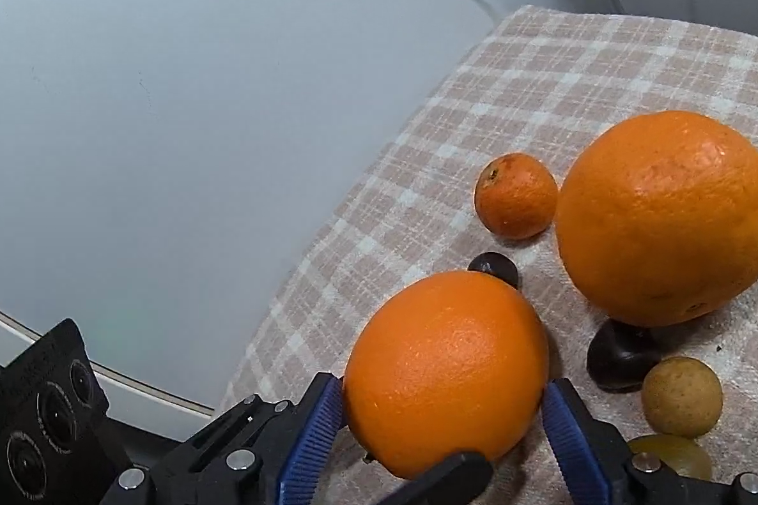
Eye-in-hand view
For a two-finger grasp, how wide is the mandarin, in centimeters?
=> 3.9 cm
Kindly provide the distance between the mandarin at (515,193) and the large orange at (447,371). Use centimeters.
=> 8.7 cm
What's the camera depth reading for the checked cloth, in centimeters?
=> 18.7 cm
Which has the larger distance to the camera, the large orange or the mandarin?
=> The mandarin
